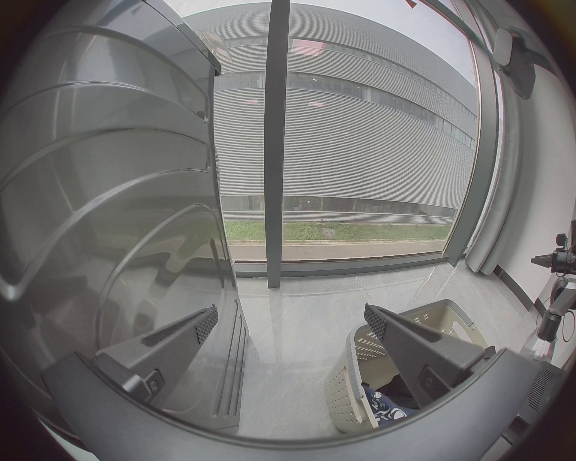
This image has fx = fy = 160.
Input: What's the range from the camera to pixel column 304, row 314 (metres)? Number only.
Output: 0.662
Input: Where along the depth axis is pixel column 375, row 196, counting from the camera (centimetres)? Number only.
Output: 77.2
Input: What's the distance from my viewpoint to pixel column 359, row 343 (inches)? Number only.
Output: 12.5
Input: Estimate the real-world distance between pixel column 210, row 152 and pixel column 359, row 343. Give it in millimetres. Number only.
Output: 537
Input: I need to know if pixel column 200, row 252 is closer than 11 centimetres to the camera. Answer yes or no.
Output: no
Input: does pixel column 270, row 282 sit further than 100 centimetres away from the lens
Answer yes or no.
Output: no
